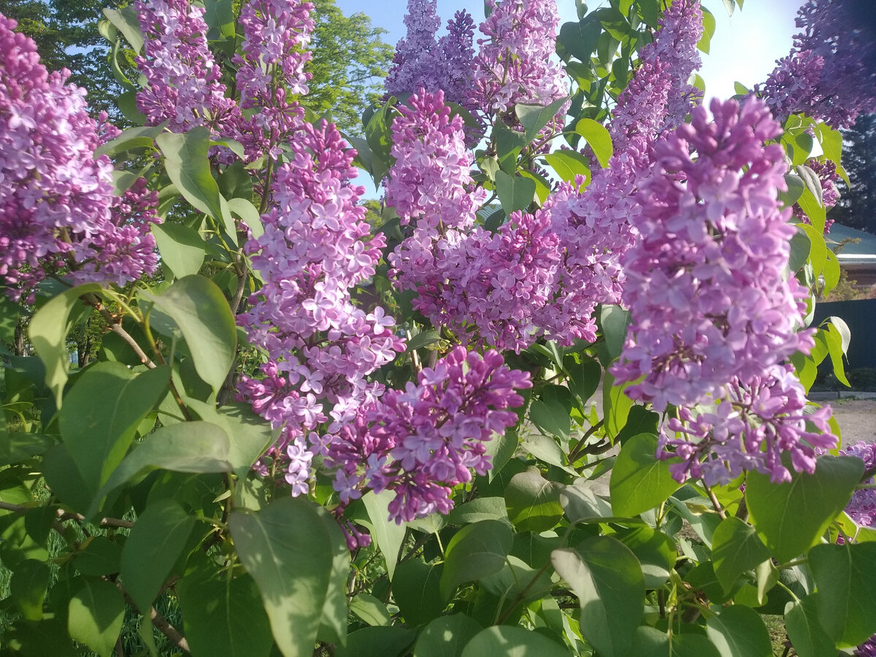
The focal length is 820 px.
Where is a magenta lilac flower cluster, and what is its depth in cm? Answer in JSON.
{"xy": [717, 299], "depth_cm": 31.0}
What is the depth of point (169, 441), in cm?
33.3
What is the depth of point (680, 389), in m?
0.33
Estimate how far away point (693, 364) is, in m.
0.33
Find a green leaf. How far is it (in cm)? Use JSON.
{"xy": [174, 455], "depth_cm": 32.7}
